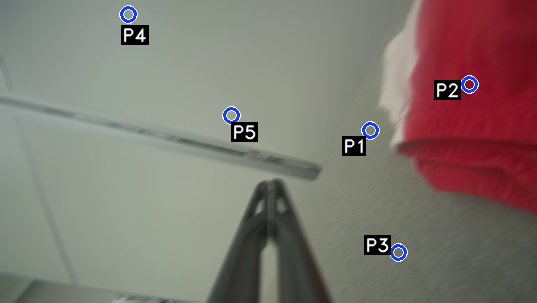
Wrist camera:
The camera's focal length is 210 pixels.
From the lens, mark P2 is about 4.2 inches away.
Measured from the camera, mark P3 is 7.3 inches away.
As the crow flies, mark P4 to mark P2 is 27.8 inches.
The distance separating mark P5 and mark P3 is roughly 22.5 inches.
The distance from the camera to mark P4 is 20.1 inches.
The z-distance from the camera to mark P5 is 25.5 inches.
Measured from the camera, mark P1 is 11.1 inches away.
